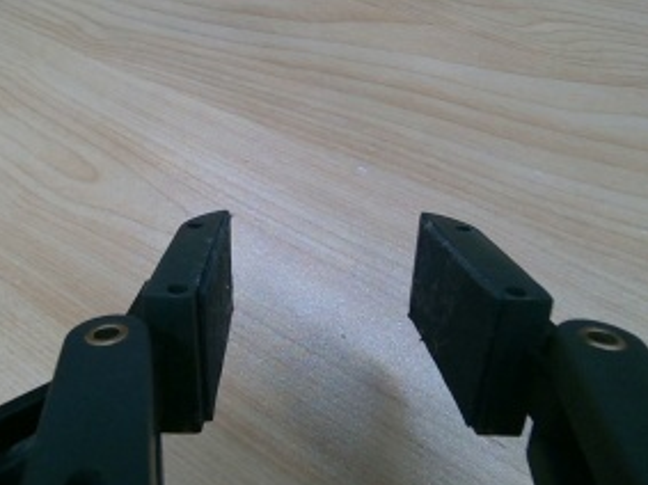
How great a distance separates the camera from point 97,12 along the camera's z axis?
21.1cm

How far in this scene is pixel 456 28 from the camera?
206 mm

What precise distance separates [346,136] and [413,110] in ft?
0.088

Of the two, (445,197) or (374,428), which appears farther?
(445,197)

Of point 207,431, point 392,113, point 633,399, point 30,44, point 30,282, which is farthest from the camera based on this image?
point 30,44

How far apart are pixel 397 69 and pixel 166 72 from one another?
0.089 metres

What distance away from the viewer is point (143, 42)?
7.85 inches

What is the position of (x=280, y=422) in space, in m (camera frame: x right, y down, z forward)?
(-0.010, 0.042, 0.117)

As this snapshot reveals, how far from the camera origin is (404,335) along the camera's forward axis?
130 mm

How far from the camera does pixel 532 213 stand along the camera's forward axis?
0.154m

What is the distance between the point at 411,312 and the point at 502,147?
0.242 feet

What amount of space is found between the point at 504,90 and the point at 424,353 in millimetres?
109

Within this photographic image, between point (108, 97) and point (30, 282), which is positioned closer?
point (30, 282)

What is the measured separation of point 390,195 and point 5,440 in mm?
120

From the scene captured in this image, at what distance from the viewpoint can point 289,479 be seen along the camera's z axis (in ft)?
0.361

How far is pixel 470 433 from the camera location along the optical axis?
11.7cm

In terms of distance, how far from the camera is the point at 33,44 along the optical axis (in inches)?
7.80

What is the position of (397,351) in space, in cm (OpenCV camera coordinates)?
(1.8, 2.7, 12.8)

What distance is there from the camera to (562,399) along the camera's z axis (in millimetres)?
66

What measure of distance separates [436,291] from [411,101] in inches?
4.17

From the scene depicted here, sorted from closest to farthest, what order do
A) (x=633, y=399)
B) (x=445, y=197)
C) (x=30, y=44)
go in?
1. (x=633, y=399)
2. (x=445, y=197)
3. (x=30, y=44)

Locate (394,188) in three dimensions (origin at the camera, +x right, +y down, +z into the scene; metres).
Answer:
(0.022, -0.017, 0.158)

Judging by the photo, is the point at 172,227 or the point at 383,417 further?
the point at 172,227
